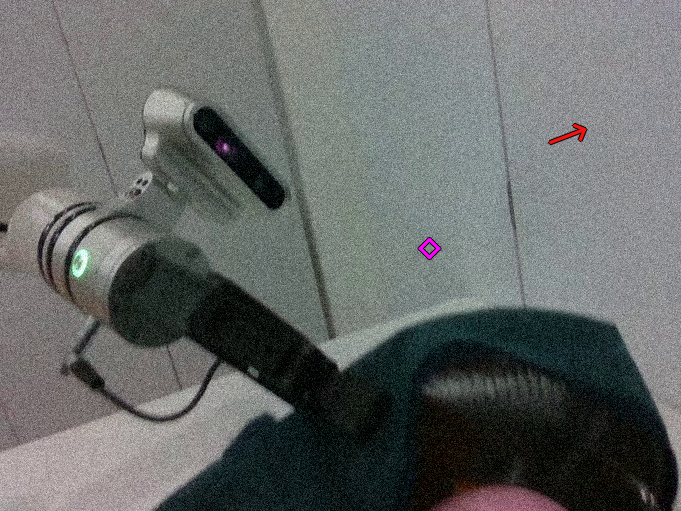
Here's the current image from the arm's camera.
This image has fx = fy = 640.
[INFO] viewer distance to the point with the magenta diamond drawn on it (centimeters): 75.4
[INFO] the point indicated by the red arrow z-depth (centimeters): 45.9
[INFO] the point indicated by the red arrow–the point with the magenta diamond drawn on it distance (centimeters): 31.4
